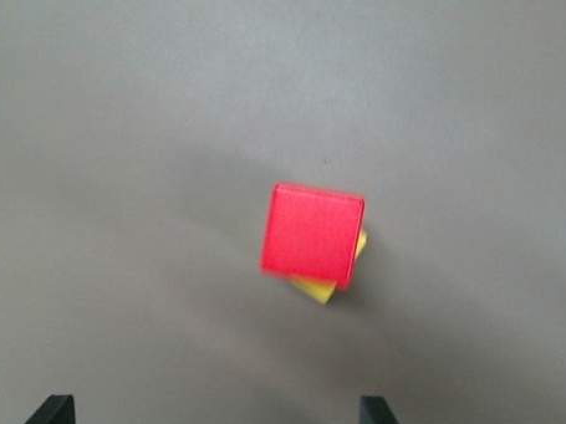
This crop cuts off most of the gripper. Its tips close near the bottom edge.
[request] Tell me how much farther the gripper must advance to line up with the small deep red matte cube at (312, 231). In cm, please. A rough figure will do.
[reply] 11
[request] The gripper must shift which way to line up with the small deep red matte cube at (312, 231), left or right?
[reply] right
